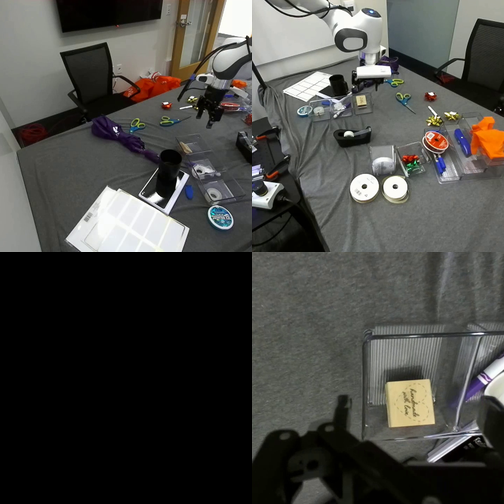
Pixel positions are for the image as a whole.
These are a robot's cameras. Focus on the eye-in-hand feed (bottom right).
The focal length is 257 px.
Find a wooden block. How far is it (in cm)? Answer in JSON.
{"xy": [410, 403], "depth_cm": 29.6}
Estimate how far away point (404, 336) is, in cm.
28.3
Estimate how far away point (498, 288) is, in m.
0.269
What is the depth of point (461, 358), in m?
0.308
